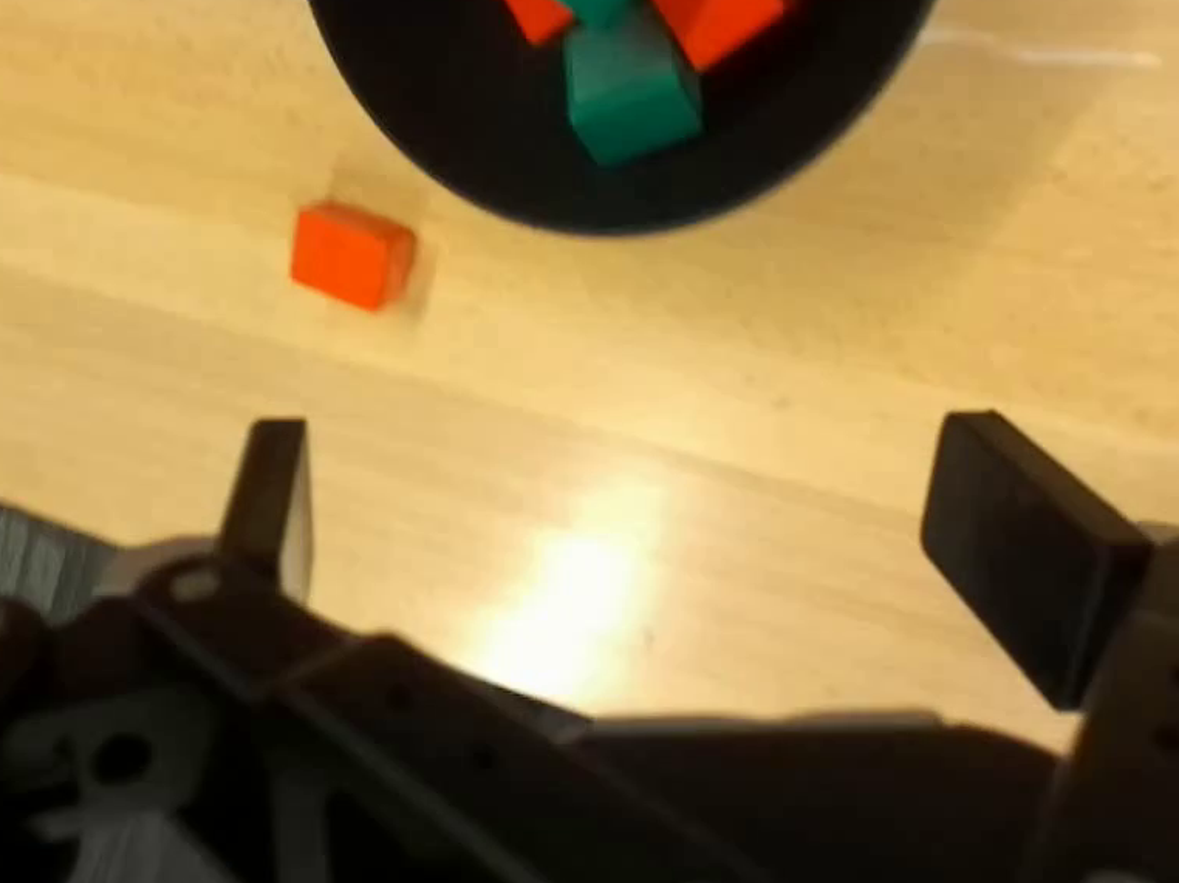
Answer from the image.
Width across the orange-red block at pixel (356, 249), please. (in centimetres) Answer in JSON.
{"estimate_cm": 4}
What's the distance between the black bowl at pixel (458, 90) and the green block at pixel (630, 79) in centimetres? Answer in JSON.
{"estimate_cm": 5}
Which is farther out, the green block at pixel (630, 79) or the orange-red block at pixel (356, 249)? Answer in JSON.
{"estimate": "orange-red block"}
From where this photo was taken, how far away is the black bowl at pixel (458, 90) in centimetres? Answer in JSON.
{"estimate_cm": 33}
